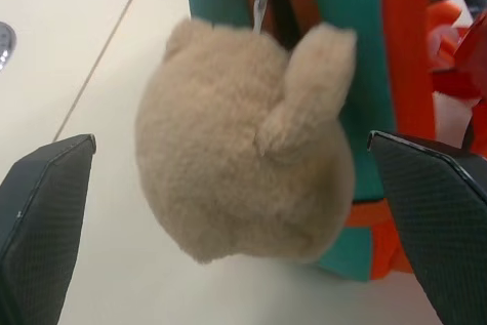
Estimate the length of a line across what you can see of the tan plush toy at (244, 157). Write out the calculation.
Physical span ≈ 6.2 cm
Opposite edges: (243, 254), (246, 28)
Span in the image = sqrt((246 - 243)^2 + (254 - 28)^2) = 226 px
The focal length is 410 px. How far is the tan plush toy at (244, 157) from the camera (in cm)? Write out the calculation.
Distance from the camera = focal length * physical span / span in the image = 410 * 6.2 / 226 = 11.2 cm
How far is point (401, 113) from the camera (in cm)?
11.7
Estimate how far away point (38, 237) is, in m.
0.07
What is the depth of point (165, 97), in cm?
10.9
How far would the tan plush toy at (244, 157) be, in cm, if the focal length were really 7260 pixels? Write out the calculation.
Distance from the camera = focal length * physical span / span in the image = 7260 * 6.2 / 226 = 199.2 cm
